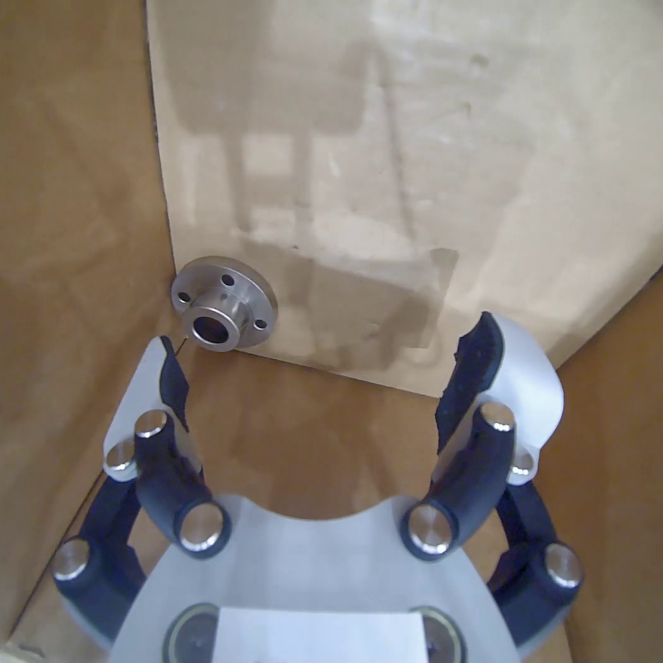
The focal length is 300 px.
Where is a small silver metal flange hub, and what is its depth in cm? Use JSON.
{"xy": [224, 309], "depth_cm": 14.9}
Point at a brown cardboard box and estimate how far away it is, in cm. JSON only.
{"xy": [376, 157], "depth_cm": 10.8}
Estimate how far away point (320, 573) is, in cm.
5.1
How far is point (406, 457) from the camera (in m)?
0.161
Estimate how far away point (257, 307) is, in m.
0.158
